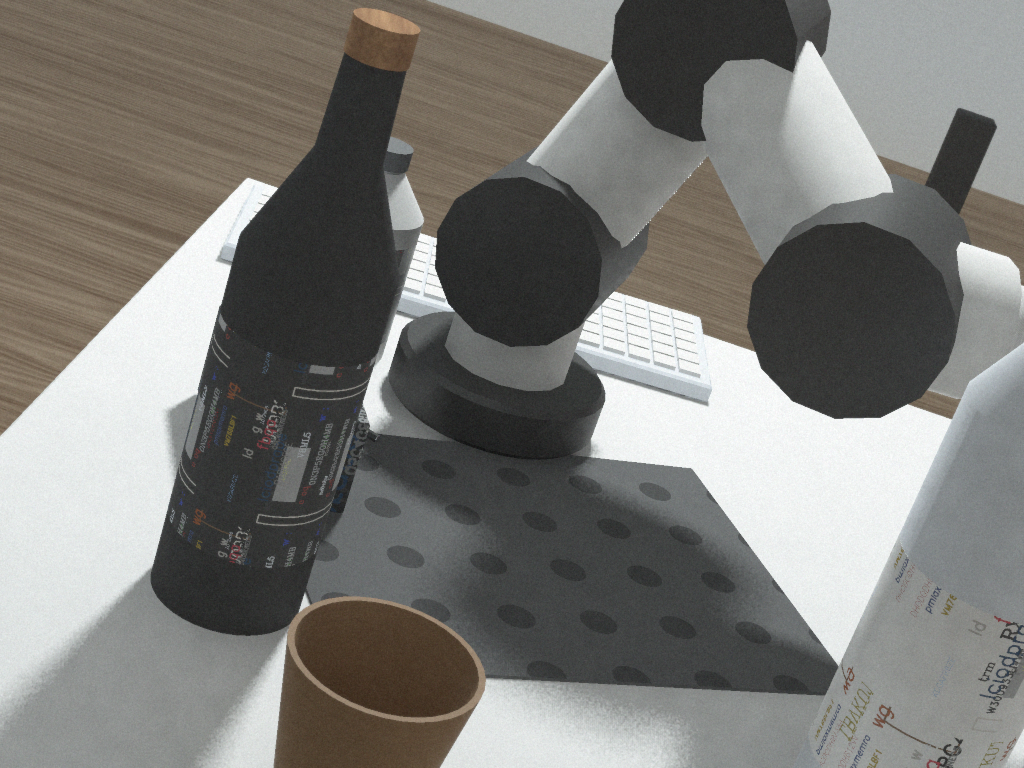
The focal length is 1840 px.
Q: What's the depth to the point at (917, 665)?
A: about 0.820 m
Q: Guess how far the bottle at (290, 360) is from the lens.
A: about 0.824 m
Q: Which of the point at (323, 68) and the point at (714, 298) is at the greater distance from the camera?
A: the point at (323, 68)
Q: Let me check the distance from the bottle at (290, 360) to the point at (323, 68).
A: about 3.842 m
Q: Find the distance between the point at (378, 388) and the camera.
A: about 1.174 m
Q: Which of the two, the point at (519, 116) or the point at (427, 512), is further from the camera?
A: the point at (519, 116)
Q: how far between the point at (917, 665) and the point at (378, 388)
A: about 0.460 m
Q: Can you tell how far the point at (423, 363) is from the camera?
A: about 1.139 m
